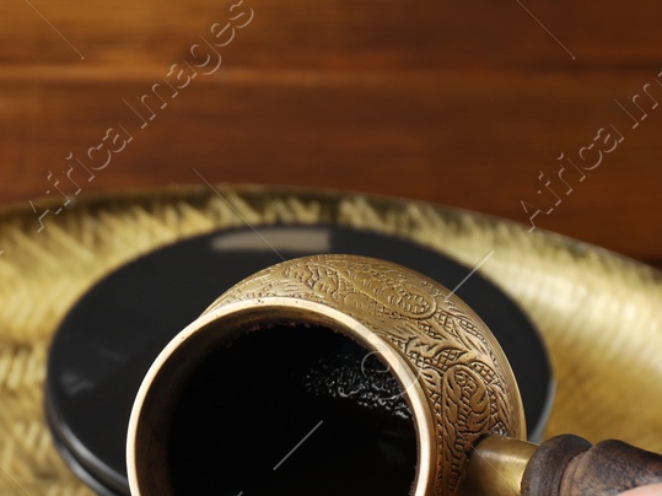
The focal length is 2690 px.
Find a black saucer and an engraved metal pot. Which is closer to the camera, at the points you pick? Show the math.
Black saucer: at (186, 290), depth ≈ 79.1 cm
Engraved metal pot: at (436, 400), depth ≈ 59.2 cm
Depths: 59.2 < 79.1
Answer: engraved metal pot
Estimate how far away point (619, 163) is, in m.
0.928
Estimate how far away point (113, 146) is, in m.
0.922
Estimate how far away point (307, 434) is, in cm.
63.0
